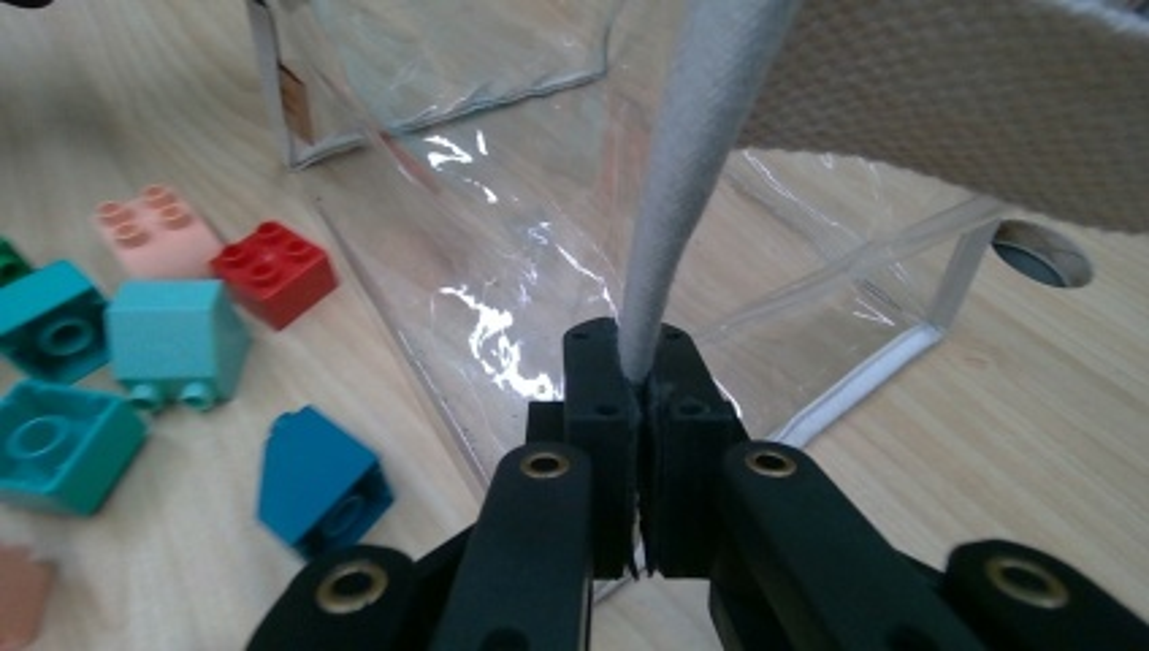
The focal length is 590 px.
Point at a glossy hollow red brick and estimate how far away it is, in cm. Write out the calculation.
Position in the image: (272, 267)
Opposite edges: (249, 236), (306, 308)
Apparent span = √((306 - 249)² + (308 - 236)²) = 92 px
Physical span ≈ 3.7 cm
Distance = focal length · physical span / apparent span = 590 · 3.7 / 92 = 23.7 cm
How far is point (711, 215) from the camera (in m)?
0.294
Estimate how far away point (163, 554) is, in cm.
17.3
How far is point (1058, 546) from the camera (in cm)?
19.9
